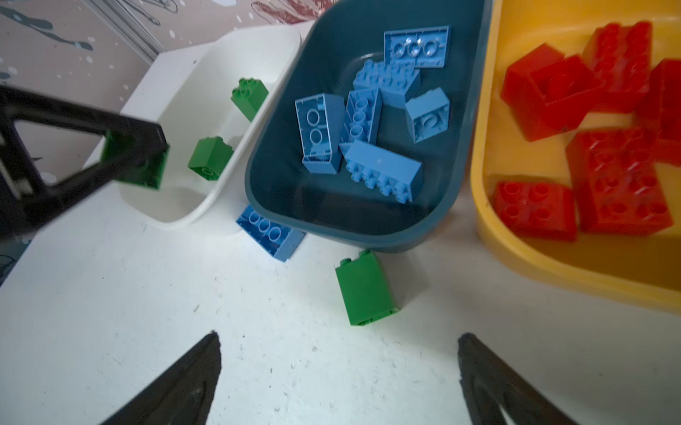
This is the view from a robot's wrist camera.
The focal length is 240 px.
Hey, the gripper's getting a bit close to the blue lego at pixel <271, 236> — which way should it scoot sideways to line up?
Left

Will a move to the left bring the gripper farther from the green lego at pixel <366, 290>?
Yes

